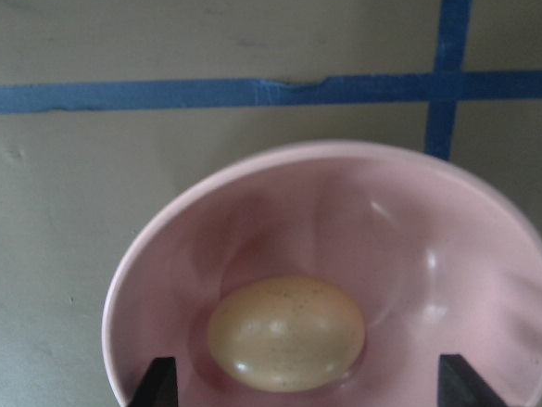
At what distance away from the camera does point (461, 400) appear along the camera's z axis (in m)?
0.126

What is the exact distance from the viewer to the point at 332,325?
0.499 ft

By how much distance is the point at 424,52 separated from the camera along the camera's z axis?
5.72 inches

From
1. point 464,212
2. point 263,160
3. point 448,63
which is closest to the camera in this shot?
point 263,160

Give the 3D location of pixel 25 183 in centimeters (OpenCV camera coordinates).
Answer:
(-9.5, -0.8, 16.6)

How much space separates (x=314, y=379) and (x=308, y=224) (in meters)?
0.056

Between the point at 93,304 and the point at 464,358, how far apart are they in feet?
0.494

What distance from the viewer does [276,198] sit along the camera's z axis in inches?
6.06

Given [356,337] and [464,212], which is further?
[356,337]

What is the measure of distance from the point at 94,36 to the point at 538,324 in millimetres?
167

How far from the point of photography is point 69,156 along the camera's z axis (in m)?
0.162

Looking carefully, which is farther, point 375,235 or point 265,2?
point 375,235

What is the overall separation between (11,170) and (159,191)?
0.057 metres

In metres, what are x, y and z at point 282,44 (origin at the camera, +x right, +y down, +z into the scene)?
(0.004, -0.053, 0.145)

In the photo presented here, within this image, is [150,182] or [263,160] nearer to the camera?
[263,160]

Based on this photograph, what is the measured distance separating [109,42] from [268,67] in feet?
0.178

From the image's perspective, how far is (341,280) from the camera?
173mm

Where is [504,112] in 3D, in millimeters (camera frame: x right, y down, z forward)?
(83, -32, 153)

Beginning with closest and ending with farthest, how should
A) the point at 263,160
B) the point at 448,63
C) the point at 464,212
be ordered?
the point at 263,160, the point at 464,212, the point at 448,63

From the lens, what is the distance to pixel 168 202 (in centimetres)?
16.9

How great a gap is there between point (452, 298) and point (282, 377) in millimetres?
68

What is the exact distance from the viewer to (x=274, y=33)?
0.471 ft

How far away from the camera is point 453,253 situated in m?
0.144
